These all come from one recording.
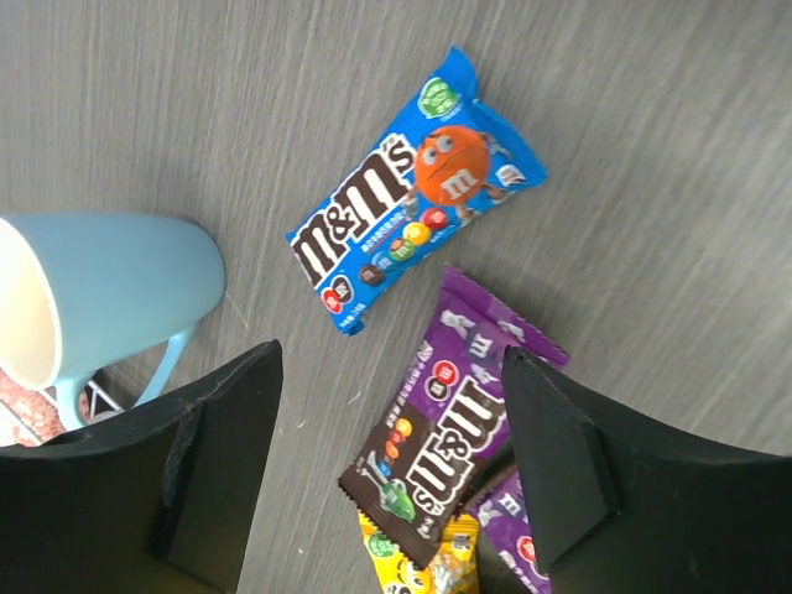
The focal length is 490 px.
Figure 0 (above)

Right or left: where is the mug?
left
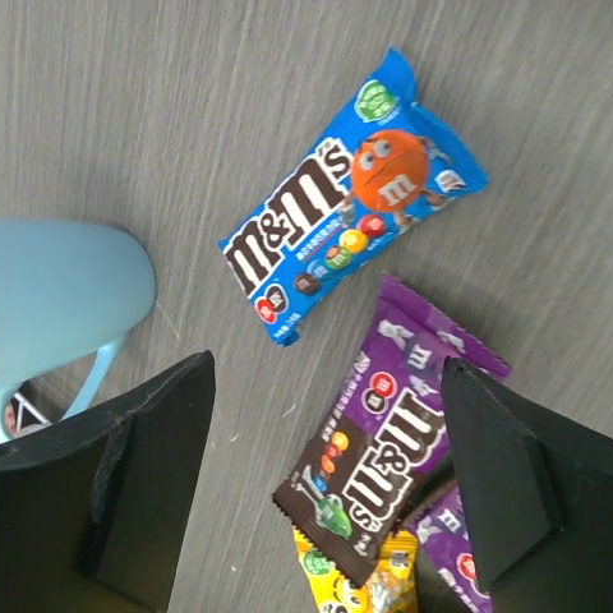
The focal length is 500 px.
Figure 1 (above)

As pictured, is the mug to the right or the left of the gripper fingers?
left
